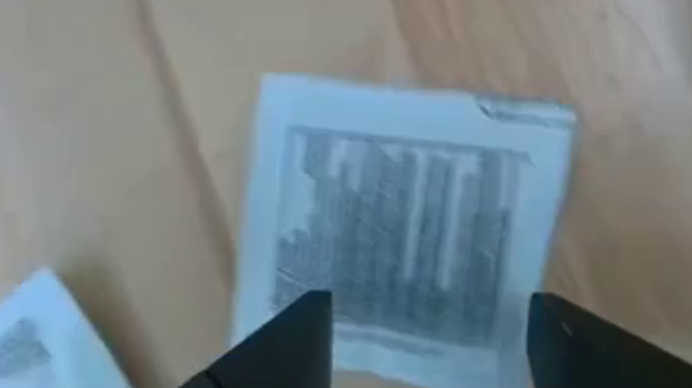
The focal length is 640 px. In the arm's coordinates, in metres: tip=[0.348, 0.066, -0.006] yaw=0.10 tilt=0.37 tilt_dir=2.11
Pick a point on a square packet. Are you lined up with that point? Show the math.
Square packet: at (400, 236)
Spot straight below the gripper: (442, 304)
Gap right in the picture ≈ -0.008 m
Gap up in the picture ≈ 0.012 m
Picture right, in the arm's axes = (cos(yaw), sin(yaw)) = (cos(0.10), sin(0.10)) = (0.995, 0.100)
Picture up, in the arm's axes = (-sin(yaw), cos(yaw)) = (-0.100, 0.995)
Move = gap right × picture right + gap up × picture up = -0.008 × (0.995, 0.100) + 0.012 × (-0.100, 0.995) = (-0.009, 0.011) m
Target = tip + move = (0.348, 0.066) + (-0.009, 0.011) = (0.339, 0.077) m
Distance to move = √((-0.009)² + 0.011²) = 0.014 m
Lined up (within 0.02 m)? 0.014 < 0.02, so yes
